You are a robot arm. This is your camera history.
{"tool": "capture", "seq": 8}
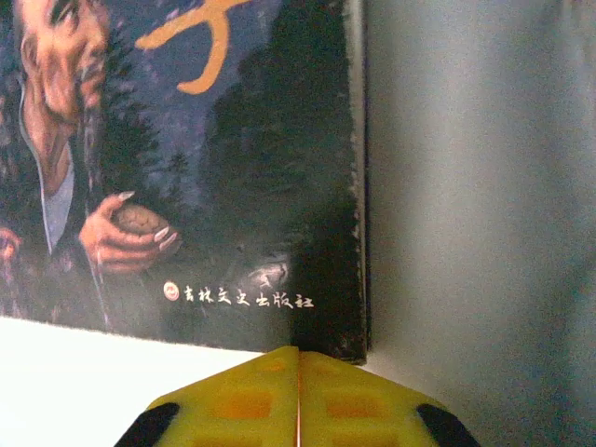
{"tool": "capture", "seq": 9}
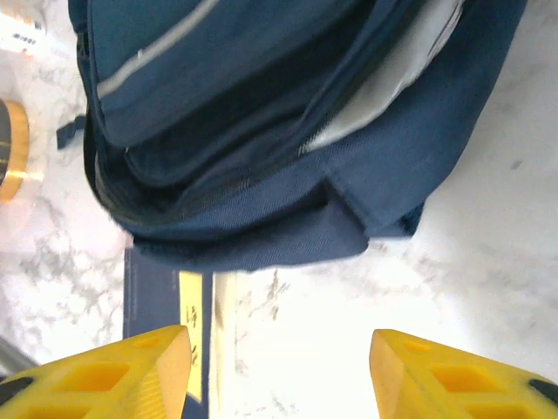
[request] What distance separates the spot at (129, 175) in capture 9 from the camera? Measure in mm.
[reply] The picture puts the spot at (129, 175) in capture 9 at a depth of 248 mm.
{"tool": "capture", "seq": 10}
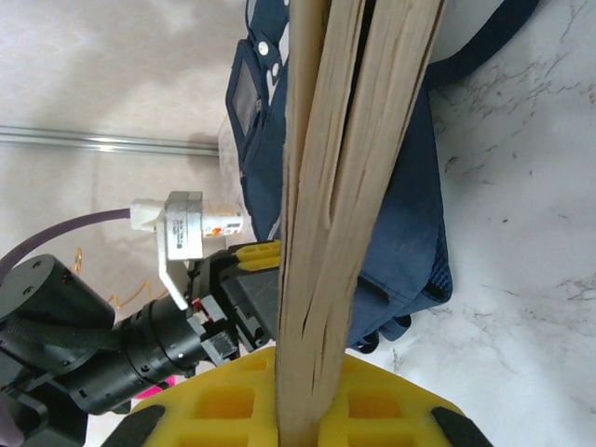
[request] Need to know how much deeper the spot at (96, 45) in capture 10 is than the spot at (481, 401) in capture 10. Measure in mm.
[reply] The camera's distance to the spot at (96, 45) in capture 10 is greater than its distance to the spot at (481, 401) in capture 10 by 360 mm.
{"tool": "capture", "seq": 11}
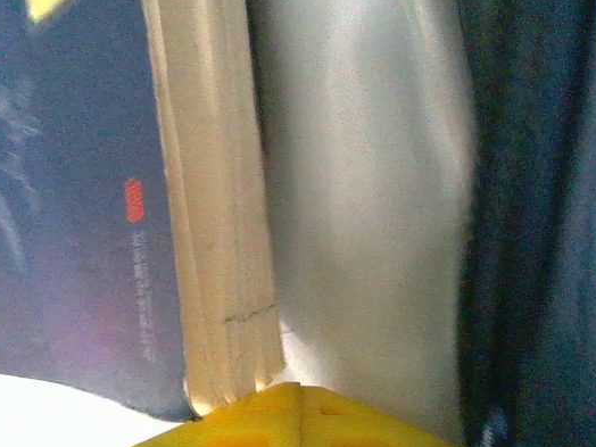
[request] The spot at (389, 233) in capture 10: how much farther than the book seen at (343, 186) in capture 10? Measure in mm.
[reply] The spot at (389, 233) in capture 10 sits deeper in the scene than the book seen at (343, 186) in capture 10, by 180 mm.
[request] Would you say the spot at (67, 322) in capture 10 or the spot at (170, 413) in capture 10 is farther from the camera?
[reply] In terms of distance to the camera, between the spot at (67, 322) in capture 10 and the spot at (170, 413) in capture 10 the larger belongs to the spot at (67, 322) in capture 10.
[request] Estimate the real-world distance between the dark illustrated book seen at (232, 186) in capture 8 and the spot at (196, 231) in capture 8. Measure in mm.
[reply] The direct distance between the dark illustrated book seen at (232, 186) in capture 8 and the spot at (196, 231) in capture 8 works out to 17 mm.
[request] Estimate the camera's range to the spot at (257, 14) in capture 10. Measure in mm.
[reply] The spot at (257, 14) in capture 10 lies at roughly 432 mm from the camera.
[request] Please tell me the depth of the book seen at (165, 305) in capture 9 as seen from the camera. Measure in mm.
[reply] From the lens, the book seen at (165, 305) in capture 9 is about 283 mm away.
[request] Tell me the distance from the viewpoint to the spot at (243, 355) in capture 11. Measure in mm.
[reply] Along the camera's viewing axis, the spot at (243, 355) in capture 11 is 81 mm out.
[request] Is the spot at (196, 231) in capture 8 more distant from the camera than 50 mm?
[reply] yes
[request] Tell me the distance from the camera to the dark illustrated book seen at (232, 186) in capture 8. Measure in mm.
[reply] Looking through the camera, the dark illustrated book seen at (232, 186) in capture 8 is about 90 mm away.
